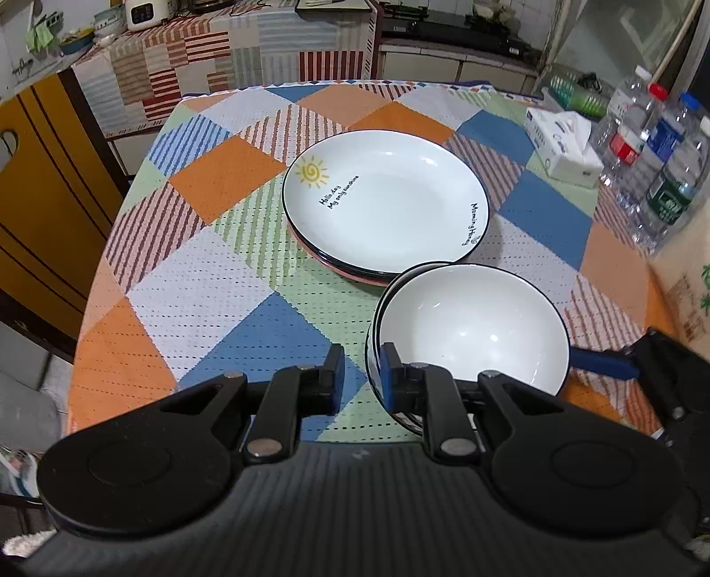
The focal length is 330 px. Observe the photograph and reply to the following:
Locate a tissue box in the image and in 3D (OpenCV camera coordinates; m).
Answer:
[564,147], at (0.305, -0.189, 0.398)

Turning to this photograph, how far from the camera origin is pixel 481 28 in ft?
3.718

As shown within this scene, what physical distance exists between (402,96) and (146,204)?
0.455m

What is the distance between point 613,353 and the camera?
0.547ft

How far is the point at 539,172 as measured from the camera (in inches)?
17.19

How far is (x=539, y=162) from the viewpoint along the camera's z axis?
0.451 metres

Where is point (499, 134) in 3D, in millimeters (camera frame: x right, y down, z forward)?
(235, -233, 484)

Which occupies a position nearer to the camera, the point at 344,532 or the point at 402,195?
the point at 344,532

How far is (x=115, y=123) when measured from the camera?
1.119m

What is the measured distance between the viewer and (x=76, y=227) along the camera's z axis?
1.440ft

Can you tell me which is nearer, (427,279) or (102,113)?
(427,279)

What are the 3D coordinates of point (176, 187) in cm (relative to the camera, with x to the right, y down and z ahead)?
(-24.1, -11.4, 38.0)

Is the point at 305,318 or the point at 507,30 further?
the point at 507,30

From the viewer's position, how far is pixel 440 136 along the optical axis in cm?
46.5

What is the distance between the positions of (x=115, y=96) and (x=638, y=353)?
1.741m

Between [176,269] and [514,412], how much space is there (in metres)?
0.338

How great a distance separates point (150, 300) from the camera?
0.955ft

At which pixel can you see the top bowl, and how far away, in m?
[471, 324], 0.229 m

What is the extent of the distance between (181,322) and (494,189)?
40.2cm

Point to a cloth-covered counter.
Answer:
(222, 49)
